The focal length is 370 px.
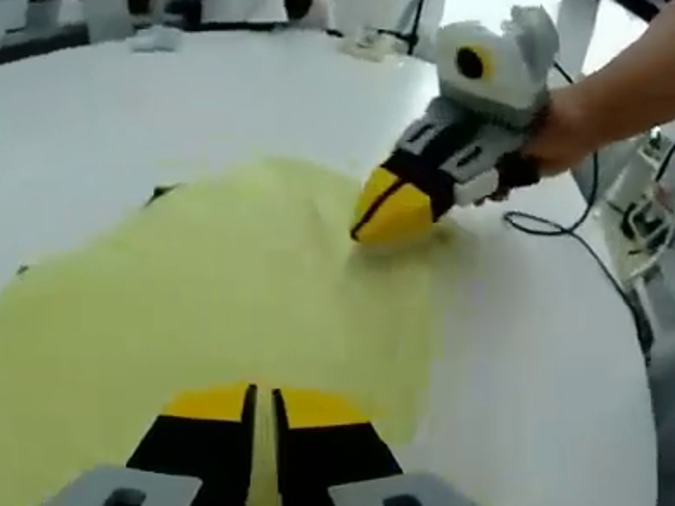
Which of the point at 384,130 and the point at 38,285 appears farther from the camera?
the point at 384,130

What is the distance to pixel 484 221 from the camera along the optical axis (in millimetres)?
350

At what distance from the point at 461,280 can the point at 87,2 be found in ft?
7.258

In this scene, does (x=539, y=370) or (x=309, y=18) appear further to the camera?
(x=309, y=18)

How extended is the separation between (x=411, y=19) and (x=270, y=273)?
7.139ft

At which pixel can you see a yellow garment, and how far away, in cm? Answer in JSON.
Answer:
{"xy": [178, 309], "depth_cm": 17.4}

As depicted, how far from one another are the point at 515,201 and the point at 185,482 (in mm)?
456

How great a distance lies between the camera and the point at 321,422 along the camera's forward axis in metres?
0.087

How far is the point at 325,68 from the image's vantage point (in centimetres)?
80.0

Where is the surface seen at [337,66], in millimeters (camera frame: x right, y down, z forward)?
(14, -476, 863)

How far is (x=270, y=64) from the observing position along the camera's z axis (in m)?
0.712

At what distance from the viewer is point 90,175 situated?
24.7 cm

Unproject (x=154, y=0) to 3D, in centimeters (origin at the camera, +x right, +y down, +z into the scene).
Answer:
(-111.5, -162.7, 173.4)

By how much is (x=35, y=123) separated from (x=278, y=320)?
1.218ft

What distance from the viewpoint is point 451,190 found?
219mm

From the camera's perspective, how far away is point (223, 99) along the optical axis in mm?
459

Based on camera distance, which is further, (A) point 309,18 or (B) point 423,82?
(A) point 309,18

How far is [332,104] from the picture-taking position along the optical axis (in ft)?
1.803
